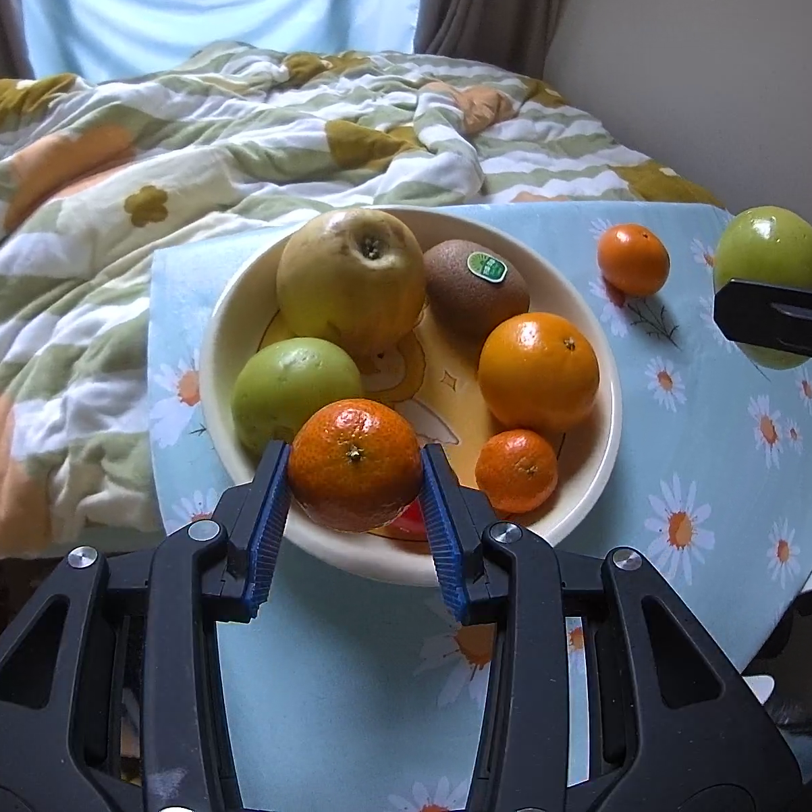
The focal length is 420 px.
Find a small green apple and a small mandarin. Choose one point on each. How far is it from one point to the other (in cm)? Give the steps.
Small green apple: at (291, 390), depth ~ 14.6 cm
Small mandarin: at (516, 470), depth ~ 14.9 cm
Gap across the image ~ 9.2 cm
Depth gap = 14.9 - 14.6 = 0.3 cm
Distance = sqrt(gap across the image**2 + depth gap**2) = sqrt(9.2**2 + 0.3**2) = 9.2 cm
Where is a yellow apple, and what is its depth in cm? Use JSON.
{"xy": [352, 279], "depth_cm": 16.7}
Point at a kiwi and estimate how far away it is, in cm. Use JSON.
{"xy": [477, 286], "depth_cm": 19.7}
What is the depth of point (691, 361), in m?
0.233
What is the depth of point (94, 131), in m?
0.525
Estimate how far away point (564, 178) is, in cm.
64.5
